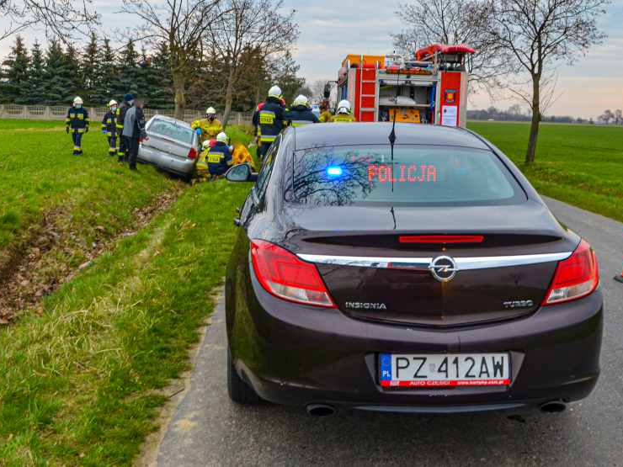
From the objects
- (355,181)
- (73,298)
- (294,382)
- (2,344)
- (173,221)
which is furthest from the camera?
(173,221)

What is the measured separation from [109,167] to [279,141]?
1210 centimetres

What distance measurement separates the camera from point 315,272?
2.80m

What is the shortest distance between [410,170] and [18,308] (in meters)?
5.73

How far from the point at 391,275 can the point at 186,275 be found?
13.9 feet

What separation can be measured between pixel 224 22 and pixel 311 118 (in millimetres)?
16035

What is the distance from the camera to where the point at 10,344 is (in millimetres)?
5210

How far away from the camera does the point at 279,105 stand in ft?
43.0

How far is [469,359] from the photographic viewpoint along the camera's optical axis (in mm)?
2763

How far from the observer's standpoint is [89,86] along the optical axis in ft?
236

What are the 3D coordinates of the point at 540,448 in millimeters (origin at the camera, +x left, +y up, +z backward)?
(-1143, -1070, -3237)

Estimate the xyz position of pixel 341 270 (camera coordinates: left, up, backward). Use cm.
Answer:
(-13, -16, -277)

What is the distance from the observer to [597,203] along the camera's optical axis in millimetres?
14607

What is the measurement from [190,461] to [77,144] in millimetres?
17334

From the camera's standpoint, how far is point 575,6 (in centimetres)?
2155

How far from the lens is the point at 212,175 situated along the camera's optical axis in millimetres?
15741

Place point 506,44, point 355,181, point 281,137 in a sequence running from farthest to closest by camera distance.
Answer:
point 506,44 → point 281,137 → point 355,181

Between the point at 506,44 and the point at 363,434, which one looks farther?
the point at 506,44

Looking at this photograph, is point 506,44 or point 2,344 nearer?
point 2,344

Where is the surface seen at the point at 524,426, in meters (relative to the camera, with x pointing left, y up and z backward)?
(-1.15, -1.04, -3.51)

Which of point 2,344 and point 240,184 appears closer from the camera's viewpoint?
point 2,344

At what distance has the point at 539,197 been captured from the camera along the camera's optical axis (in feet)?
11.6

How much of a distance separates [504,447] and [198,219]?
7684 mm
